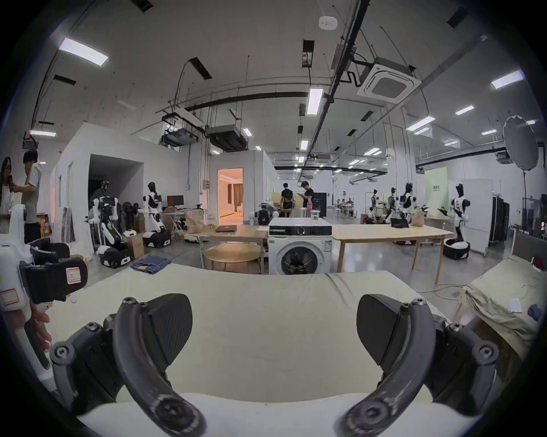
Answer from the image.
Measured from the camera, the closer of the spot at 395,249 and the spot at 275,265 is the spot at 275,265.
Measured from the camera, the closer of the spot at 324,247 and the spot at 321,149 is the spot at 324,247.
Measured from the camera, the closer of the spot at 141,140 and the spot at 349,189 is the spot at 141,140.
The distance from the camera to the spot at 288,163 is 8.62 metres.
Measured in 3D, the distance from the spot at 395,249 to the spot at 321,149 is 7.24 metres.
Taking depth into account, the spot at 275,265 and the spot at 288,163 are 7.98 metres apart.
